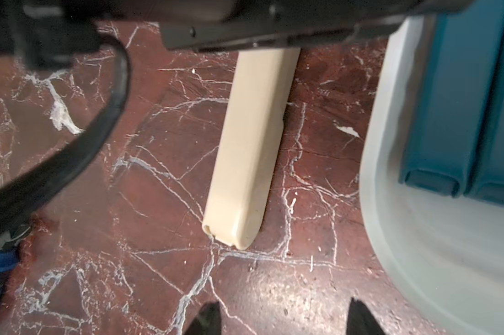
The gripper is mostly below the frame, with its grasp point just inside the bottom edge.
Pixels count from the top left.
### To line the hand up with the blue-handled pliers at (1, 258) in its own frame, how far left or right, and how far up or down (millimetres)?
244 mm to the left and 113 mm down

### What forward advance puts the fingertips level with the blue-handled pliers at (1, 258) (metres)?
0.131 m

